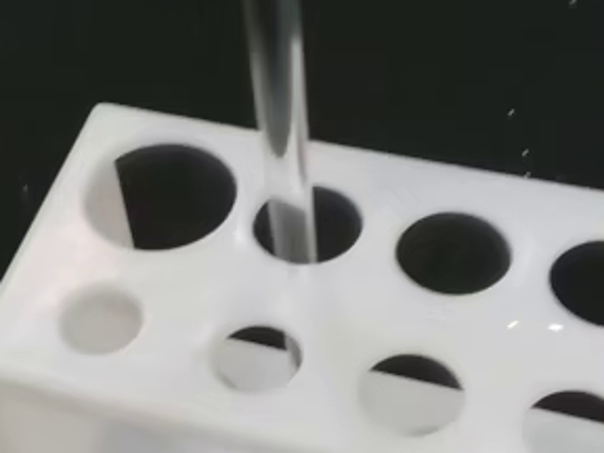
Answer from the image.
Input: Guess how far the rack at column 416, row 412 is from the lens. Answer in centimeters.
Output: About 31.7 centimeters.
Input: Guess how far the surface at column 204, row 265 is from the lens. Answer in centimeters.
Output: About 24.6 centimeters.
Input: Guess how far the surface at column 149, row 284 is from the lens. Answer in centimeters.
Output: About 24.4 centimeters.
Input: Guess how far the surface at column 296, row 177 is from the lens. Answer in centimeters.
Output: About 26.1 centimeters.
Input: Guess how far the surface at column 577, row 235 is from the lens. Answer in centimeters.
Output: About 24.9 centimeters.
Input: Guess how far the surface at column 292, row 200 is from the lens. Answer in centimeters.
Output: About 25.8 centimeters.
